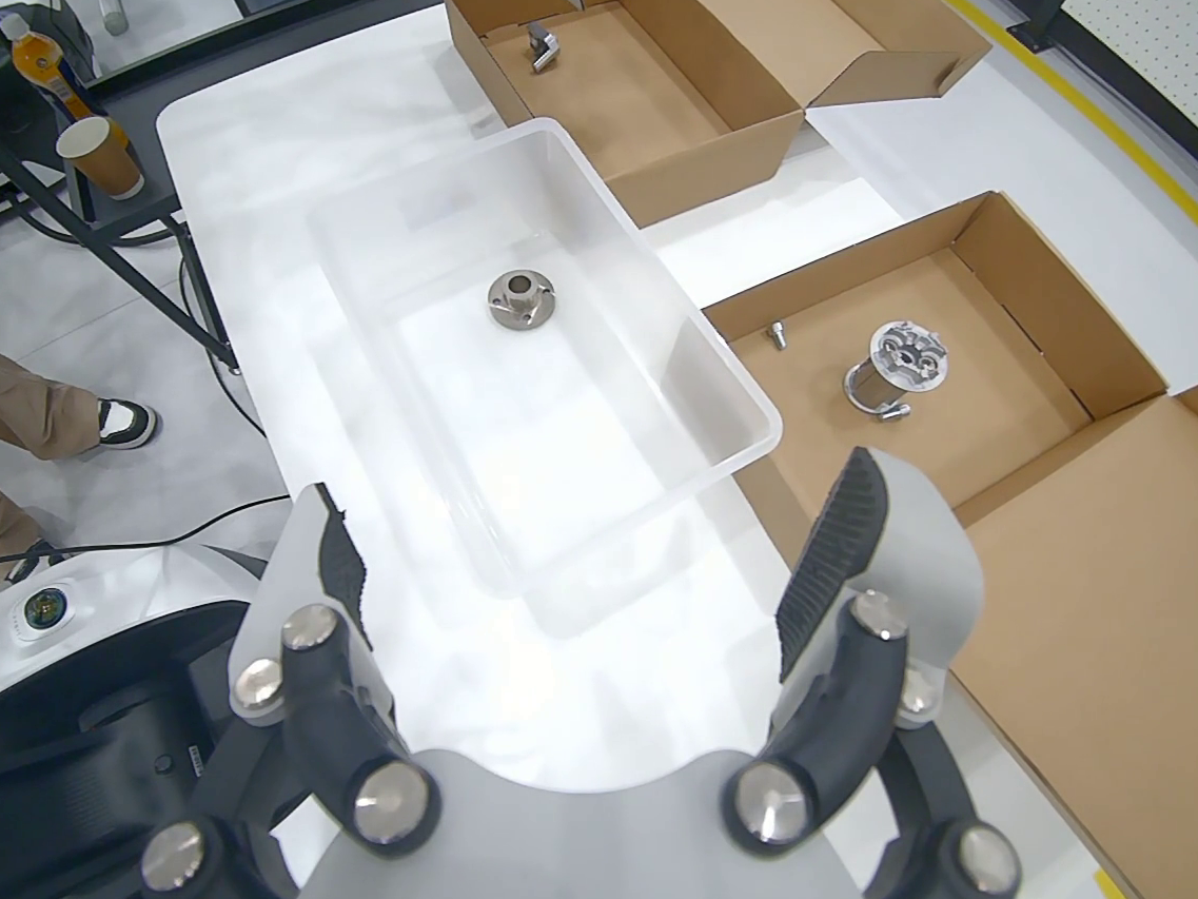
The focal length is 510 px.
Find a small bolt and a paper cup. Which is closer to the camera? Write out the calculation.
Small bolt: pixel (779, 332), depth ≈ 42.0 cm
Paper cup: pixel (105, 155), depth ≈ 62.0 cm
Depths: 42.0 < 62.0
Closer to the camera: small bolt
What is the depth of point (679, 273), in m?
0.439
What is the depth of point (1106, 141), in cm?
142.9
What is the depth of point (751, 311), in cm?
40.4
